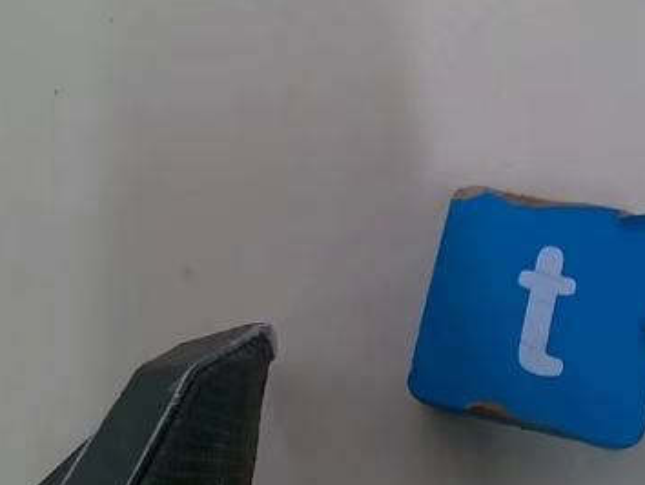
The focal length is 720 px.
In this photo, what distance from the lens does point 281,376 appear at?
10.3 centimetres

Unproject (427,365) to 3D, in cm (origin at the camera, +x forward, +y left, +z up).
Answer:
(8.9, -1.3, -1.5)

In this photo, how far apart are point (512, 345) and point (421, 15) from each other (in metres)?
0.06

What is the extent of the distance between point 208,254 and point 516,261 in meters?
0.05

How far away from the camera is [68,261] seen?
11.8 centimetres

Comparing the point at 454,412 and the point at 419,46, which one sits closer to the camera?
the point at 454,412

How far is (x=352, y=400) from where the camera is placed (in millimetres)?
100

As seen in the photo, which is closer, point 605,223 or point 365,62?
point 605,223

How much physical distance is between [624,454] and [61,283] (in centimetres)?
8.8

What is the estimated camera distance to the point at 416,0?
115mm

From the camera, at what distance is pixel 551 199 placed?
92 millimetres

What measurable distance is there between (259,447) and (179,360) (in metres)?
0.02

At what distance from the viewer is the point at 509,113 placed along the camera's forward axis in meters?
0.11

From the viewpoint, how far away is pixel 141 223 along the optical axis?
0.12m

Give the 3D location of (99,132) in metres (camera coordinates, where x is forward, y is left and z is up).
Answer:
(0.124, 0.036, 0.018)

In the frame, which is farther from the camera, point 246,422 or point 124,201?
point 124,201

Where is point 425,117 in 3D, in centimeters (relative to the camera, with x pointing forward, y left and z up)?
(11.0, -1.6, 1.9)

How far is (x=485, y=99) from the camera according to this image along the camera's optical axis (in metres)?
0.11

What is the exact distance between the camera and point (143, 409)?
7.2 cm

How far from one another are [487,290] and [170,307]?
1.93 inches
